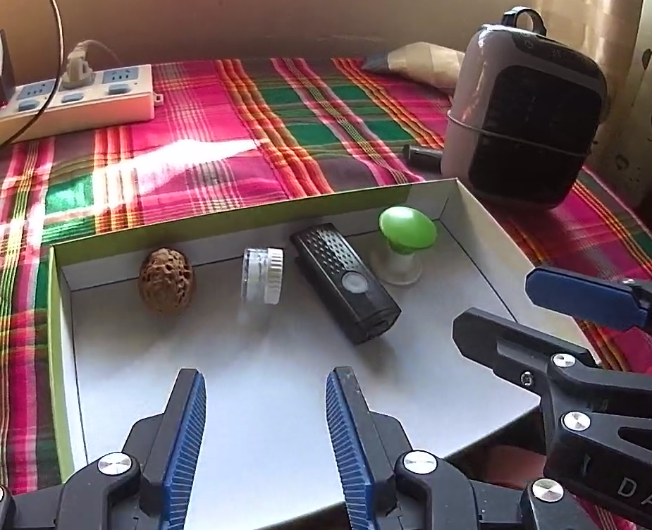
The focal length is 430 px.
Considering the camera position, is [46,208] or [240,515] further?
[46,208]

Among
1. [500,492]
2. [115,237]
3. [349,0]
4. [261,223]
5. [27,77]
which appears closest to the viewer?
[500,492]

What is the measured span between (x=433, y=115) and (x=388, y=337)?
29.2 cm

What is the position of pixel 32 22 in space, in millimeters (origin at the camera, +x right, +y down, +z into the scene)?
(-334, -294, 368)

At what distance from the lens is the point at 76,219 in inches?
9.28

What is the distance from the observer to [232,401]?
0.178 meters

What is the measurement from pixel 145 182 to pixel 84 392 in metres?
0.155

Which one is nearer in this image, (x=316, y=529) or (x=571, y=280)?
(x=316, y=529)

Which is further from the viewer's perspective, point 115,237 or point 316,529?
point 115,237

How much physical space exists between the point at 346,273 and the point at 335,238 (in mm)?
25

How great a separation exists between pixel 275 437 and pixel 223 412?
2.5 centimetres

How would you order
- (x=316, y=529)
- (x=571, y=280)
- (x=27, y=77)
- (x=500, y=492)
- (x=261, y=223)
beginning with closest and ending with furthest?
(x=500, y=492)
(x=316, y=529)
(x=571, y=280)
(x=261, y=223)
(x=27, y=77)

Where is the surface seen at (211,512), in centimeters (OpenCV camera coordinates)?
(-4.1, 9.6, 14.3)

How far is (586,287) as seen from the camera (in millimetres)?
159

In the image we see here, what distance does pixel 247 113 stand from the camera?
0.359m

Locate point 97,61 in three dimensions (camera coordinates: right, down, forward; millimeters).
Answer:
(-268, -251, 431)

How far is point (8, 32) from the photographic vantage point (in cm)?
35.9

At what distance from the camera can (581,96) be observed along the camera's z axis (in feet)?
0.808

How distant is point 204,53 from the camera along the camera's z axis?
0.485 meters

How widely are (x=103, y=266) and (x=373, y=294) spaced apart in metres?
0.133

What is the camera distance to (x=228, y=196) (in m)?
0.274

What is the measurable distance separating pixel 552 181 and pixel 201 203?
0.253 meters

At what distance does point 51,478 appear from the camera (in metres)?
0.135
